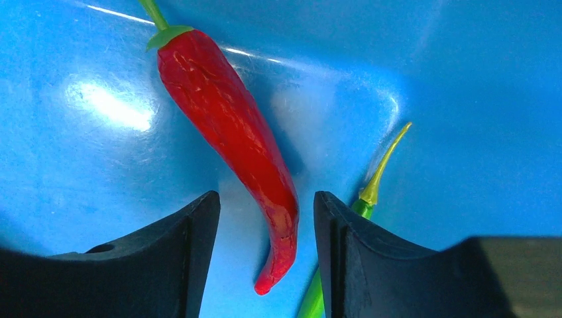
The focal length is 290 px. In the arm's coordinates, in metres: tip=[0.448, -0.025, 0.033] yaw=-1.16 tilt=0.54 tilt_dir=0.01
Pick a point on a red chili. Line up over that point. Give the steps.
Red chili: pixel (203, 84)
Going straight down, the gripper lands at: (265, 195)
Offset right in the image: about -0.027 m
Offset up in the image: about 0.059 m
Image right, in the arm's axes = (cos(yaw), sin(yaw)) = (cos(-1.16), sin(-1.16)) = (0.399, -0.917)
Image up, in the arm's axes = (-sin(yaw), cos(yaw)) = (0.917, 0.399)
Move = offset right * image right + offset up * image up = -0.027 * (0.399, -0.917) + 0.059 * (0.917, 0.399) = (0.043, 0.048) m
Target = tip + move = (0.448, -0.025) + (0.043, 0.048) = (0.491, 0.023) m
Distance to move = sqrt(0.043^2 + 0.048^2) = 0.064 m
Lined up to begin with (within 0.02 m)? 0.064 >= 0.02, so no
